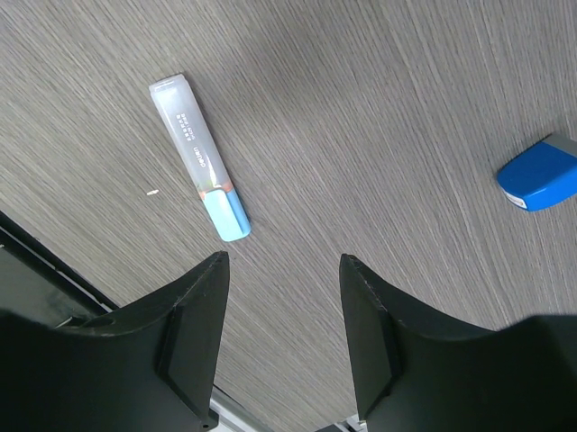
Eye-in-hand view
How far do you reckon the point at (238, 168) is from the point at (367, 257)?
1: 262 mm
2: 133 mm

2

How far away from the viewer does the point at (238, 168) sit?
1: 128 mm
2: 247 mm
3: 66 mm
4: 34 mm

2

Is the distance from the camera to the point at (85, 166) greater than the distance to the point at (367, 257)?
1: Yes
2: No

2

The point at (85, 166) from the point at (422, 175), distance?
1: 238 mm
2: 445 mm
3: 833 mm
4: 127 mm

1

